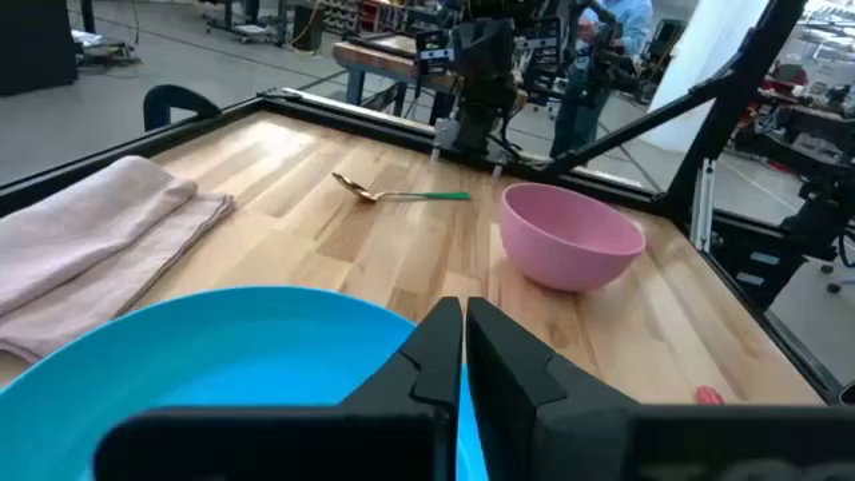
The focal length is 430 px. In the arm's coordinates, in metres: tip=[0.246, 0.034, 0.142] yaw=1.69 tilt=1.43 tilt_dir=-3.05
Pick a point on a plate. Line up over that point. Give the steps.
Plate: pixel (259, 346)
Going straight down, the gripper lands: below the picture
Gap right in the picture ≈ -0.096 m
Gap up in the picture ≈ 0.135 m
Picture right, in the arm's axes = (cos(yaw), sin(yaw)) = (cos(1.69), sin(1.69)) = (-0.119, 0.993)
Picture up, in the arm's axes = (-sin(yaw), cos(yaw)) = (-0.993, -0.119)
Move = gap right * picture right + gap up * picture up = -0.096 * (-0.119, 0.993) + 0.135 * (-0.993, -0.119) = (-0.123, -0.111) m
New position = tip + move = (0.246, 0.034) + (-0.123, -0.111) = (0.123, -0.077) m
Distance to move = sqrt((-0.123)^2 + (-0.111)^2) = 0.166 m
Lined up before the move (within 0.02 m)? 0.166 >= 0.02, so no
